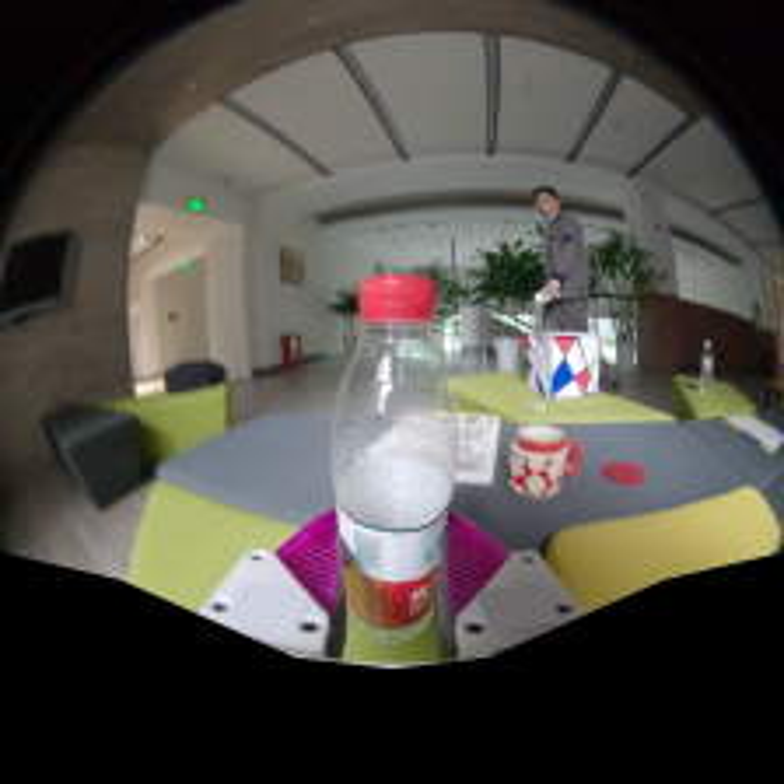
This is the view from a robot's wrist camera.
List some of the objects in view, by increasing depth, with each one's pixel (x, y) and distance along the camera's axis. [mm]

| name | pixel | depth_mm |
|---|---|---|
| red and white mug | [540, 456] | 388 |
| red round coaster | [628, 474] | 404 |
| yellow chair | [509, 397] | 975 |
| yellow chair | [169, 421] | 1287 |
| black stool | [197, 372] | 1436 |
| green potted plant | [621, 267] | 2955 |
| red fire extinguisher box | [288, 344] | 5117 |
| framed wall picture | [292, 264] | 5196 |
| green potted plant | [348, 299] | 6431 |

